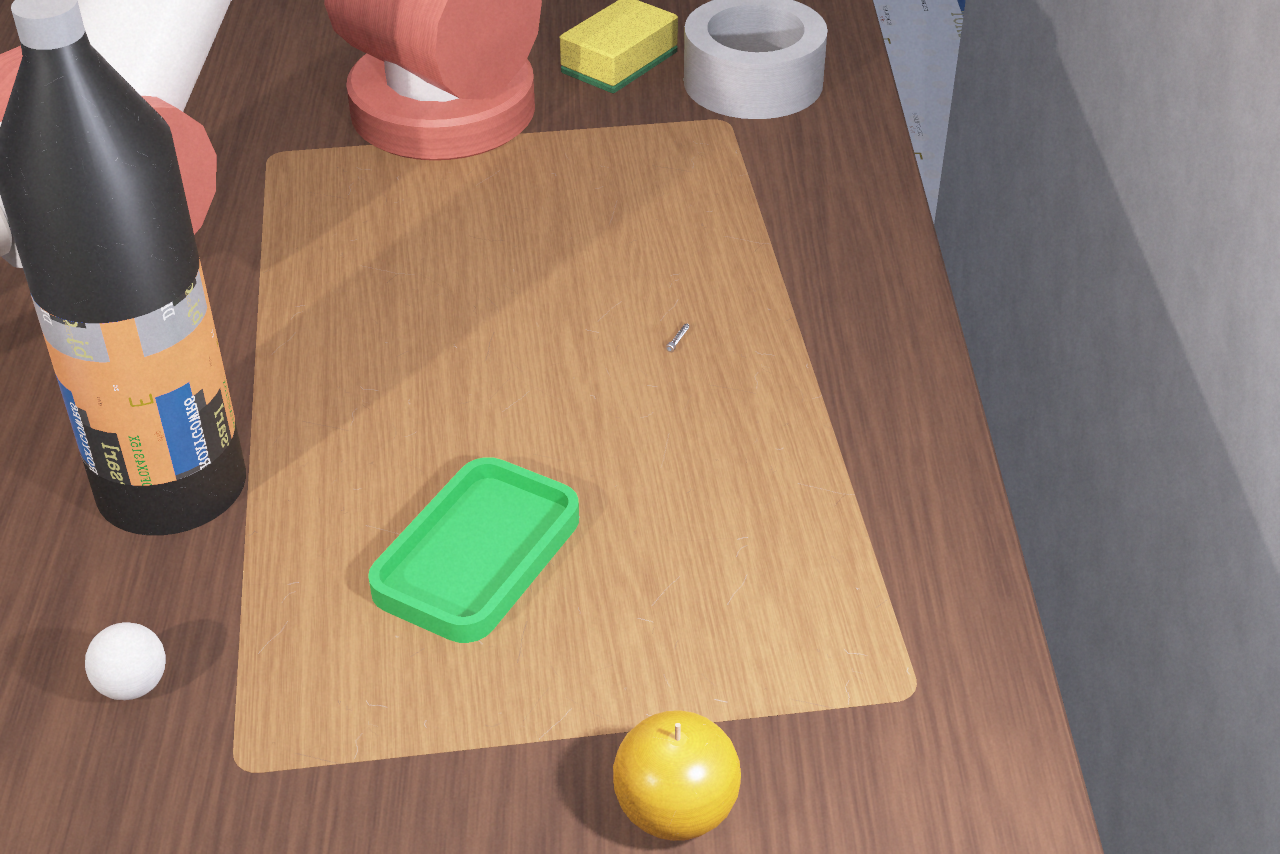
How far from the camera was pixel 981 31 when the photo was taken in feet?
6.56

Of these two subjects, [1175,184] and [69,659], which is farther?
[1175,184]

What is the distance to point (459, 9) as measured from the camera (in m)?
1.17

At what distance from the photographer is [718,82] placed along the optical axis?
1.27 meters

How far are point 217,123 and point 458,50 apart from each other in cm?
22.2

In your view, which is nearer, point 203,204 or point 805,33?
point 203,204

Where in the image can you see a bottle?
(116,281)

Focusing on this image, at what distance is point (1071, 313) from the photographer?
5.352ft

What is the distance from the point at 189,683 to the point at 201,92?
0.61m

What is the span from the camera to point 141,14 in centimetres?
98.7

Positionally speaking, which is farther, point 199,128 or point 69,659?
point 199,128

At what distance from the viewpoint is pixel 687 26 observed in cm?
129.8

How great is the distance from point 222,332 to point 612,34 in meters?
0.42

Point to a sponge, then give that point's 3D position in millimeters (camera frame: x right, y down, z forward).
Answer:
(618, 44), at (-17, -301, 1305)

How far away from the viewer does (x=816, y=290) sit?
112.4cm

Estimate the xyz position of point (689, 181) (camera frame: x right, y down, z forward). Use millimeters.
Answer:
(36, -181, 1222)

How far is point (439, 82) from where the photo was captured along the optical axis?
1.20 meters

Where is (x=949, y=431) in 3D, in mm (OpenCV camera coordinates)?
(190, 3, 1017)

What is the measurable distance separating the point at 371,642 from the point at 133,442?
0.559 feet
